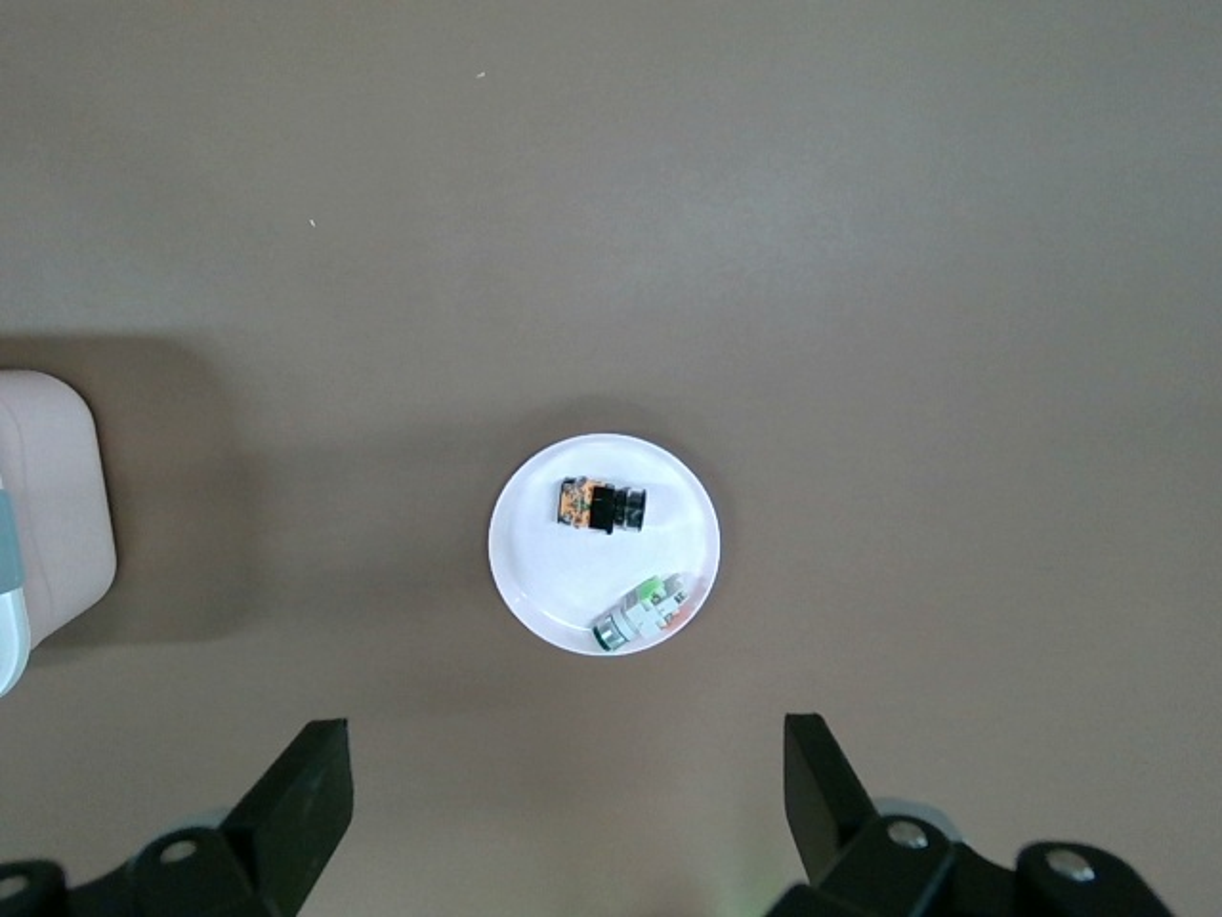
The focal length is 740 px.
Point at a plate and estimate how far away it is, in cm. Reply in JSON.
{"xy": [558, 574], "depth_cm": 60.8}
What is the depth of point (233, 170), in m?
0.551
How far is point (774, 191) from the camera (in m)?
0.553
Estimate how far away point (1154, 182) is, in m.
0.549
